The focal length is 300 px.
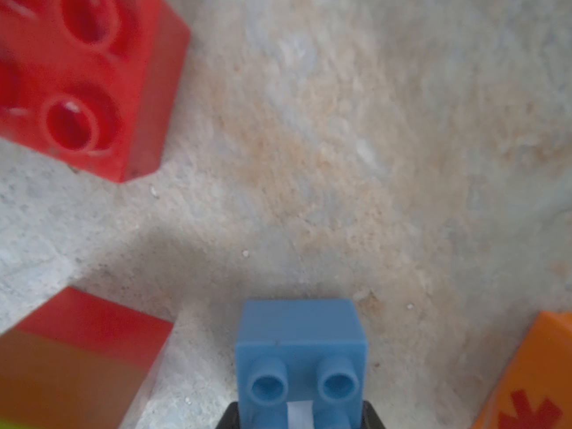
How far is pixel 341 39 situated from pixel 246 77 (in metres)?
0.02

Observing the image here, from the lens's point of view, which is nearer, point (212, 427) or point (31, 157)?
point (31, 157)

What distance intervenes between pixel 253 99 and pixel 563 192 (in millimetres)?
90

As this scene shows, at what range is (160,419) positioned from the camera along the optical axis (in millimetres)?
100

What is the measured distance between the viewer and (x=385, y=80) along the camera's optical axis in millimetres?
76

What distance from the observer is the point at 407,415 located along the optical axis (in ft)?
0.33

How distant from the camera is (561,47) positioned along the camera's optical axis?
75 millimetres

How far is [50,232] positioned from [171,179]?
37 millimetres

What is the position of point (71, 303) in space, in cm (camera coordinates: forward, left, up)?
(8.2, 5.8, -2.3)

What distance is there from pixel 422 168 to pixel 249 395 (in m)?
0.07

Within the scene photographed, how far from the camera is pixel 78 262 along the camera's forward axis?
87 millimetres

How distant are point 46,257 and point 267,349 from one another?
2.68 inches

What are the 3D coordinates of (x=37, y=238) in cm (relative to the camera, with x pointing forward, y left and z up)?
(8.5, 6.8, -0.7)

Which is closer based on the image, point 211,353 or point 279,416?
point 279,416

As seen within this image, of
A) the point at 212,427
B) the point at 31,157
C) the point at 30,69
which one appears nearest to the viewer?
the point at 30,69

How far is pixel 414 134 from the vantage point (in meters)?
0.08

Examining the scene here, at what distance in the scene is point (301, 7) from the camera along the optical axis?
0.239 ft

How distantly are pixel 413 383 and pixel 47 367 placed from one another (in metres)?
0.11

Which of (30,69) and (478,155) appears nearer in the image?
(30,69)

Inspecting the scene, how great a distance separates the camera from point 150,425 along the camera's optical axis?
0.10 metres

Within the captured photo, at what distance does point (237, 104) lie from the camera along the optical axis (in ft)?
0.25

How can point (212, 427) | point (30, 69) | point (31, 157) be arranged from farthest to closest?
point (212, 427), point (31, 157), point (30, 69)

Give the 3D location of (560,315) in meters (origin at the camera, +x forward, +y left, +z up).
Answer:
(0.090, -0.089, -0.031)
